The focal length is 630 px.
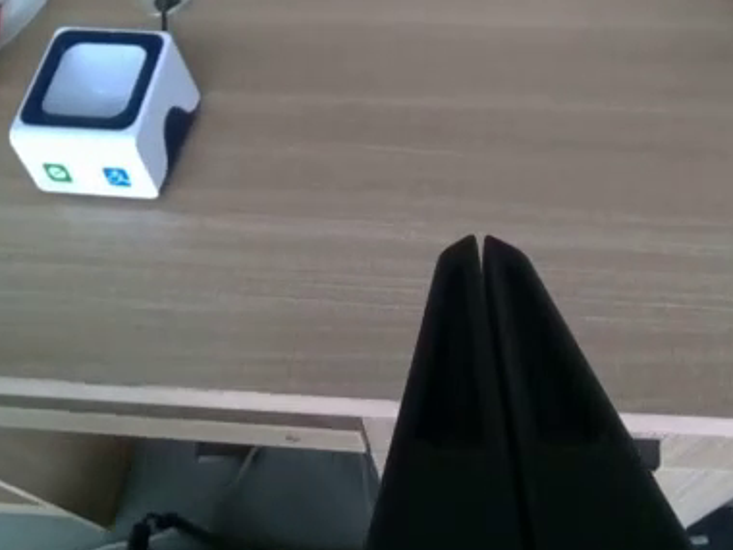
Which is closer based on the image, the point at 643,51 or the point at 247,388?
the point at 247,388

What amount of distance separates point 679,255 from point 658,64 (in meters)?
0.206

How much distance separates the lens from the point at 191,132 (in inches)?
20.93

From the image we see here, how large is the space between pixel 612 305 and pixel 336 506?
0.767 metres

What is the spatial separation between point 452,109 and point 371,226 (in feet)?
0.453

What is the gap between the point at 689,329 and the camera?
39.5 cm

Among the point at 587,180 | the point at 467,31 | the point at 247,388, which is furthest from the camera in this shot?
the point at 467,31

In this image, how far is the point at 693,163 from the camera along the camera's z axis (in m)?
0.471

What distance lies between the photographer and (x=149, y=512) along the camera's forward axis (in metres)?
1.079

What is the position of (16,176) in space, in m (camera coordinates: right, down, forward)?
(-0.272, -0.077, 0.520)

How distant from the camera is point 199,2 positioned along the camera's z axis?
63.5 cm

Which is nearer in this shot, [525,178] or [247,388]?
[247,388]

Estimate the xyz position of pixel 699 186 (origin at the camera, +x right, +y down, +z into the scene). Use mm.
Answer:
(253, -68, 457)

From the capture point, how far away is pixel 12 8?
614 millimetres

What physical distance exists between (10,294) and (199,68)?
0.824ft

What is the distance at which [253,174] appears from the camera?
0.498 m

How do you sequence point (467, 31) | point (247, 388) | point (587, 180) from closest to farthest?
point (247, 388), point (587, 180), point (467, 31)

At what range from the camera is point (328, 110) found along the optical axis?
53.3 centimetres

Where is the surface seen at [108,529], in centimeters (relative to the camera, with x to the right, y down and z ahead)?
(-42.5, 42.5, 107.8)

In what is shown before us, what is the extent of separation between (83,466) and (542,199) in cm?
89.2

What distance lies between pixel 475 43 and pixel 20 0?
1.402 ft

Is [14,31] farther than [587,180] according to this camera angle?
Yes

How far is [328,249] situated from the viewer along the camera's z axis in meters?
0.453
